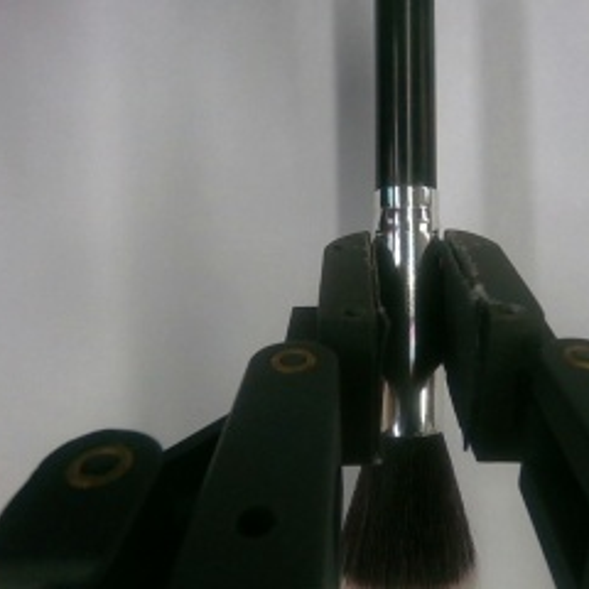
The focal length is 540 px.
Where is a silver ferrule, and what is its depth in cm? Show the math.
Position in the image: (403, 224)
Edge pixels: (407, 187), (407, 435)
Apparent size = 435 - 187 = 248 px
Real size ~ 4.4 cm
Distance = focal length * real size / apparent size = 540 * 4.4 / 248 = 9.6 cm
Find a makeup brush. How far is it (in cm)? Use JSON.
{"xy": [408, 548], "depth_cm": 8.6}
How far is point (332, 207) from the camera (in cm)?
15.4
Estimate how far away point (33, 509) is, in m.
0.051
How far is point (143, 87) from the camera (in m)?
0.160
